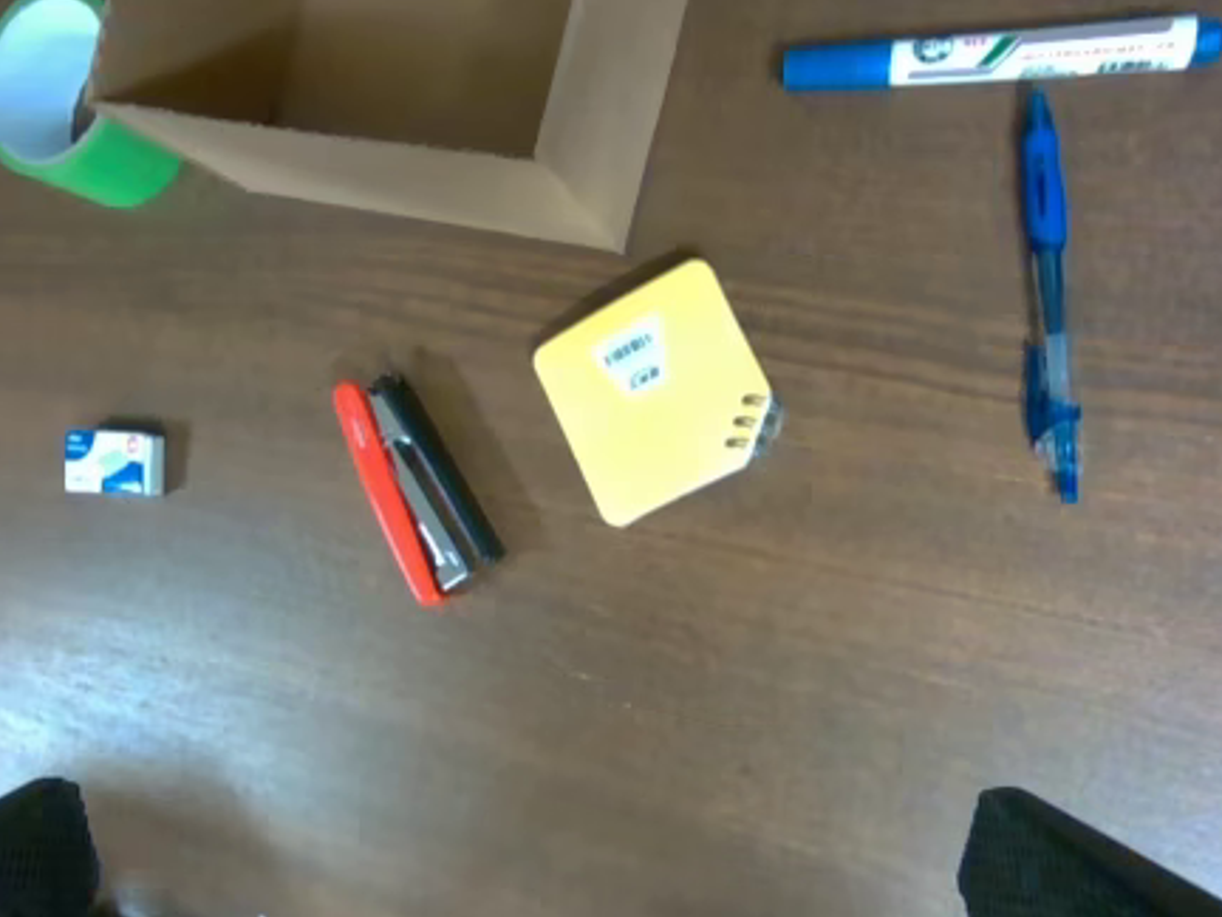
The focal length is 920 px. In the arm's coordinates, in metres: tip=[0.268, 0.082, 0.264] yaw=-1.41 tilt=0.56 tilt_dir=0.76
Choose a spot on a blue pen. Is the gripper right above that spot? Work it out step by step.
Blue pen: at (1053, 411)
Spot straight below the gripper: (774, 600)
Gap right in the picture ≈ 0.094 m
Gap up in the picture ≈ 0.069 m
Picture right, in the arm's axes = (cos(yaw), sin(yaw)) = (cos(-1.41), sin(-1.41)) = (0.160, -0.987)
Picture up, in the arm's axes = (-sin(yaw), cos(yaw)) = (0.987, 0.160)
Move = gap right * picture right + gap up * picture up = 0.094 * (0.160, -0.987) + 0.069 * (0.987, 0.160) = (0.083, -0.082) m
Goal = tip + move = (0.268, 0.082) + (0.083, -0.082) = (0.351, 0.000) m
Length of the move = sqrt(0.083^2 + (-0.082)^2) = 0.117 m
Lined up (within 0.02 m)? 0.117 >= 0.02, so no
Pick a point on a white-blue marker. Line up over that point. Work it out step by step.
White-blue marker: at (1178, 41)
Spot straight below the gripper: (774, 600)
Gap right in the picture ≈ 0.130 m
Gap up in the picture ≈ 0.188 m
Picture right, in the arm's axes = (cos(yaw), sin(yaw)) = (cos(-1.41), sin(-1.41)) = (0.160, -0.987)
Picture up, in the arm's axes = (-sin(yaw), cos(yaw)) = (0.987, 0.160)
Move = gap right * picture right + gap up * picture up = 0.130 * (0.160, -0.987) + 0.188 * (0.987, 0.160) = (0.206, -0.098) m
Goal = tip + move = (0.268, 0.082) + (0.206, -0.098) = (0.474, -0.016) m
Length of the move = sqrt(0.206^2 + (-0.098)^2) = 0.228 m
Lined up to begin with (within 0.02 m)? 0.228 >= 0.02, so no
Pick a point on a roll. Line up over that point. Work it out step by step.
Roll: at (97, 162)
Spot straight below the gripper: (774, 600)
Gap right in the picture ≈ -0.301 m
Gap up in the picture ≈ 0.194 m
Picture right, in the arm's axes = (cos(yaw), sin(yaw)) = (cos(-1.41), sin(-1.41)) = (0.160, -0.987)
Picture up, in the arm's axes = (-sin(yaw), cos(yaw)) = (0.987, 0.160)
Move = gap right * picture right + gap up * picture up = -0.301 * (0.160, -0.987) + 0.194 * (0.987, 0.160) = (0.143, 0.328) m
Goal = tip + move = (0.268, 0.082) + (0.143, 0.328) = (0.411, 0.410) m
Length of the move = sqrt(0.143^2 + 0.328^2) = 0.358 m
Lined up to begin with (within 0.02 m)? 0.358 >= 0.02, so no
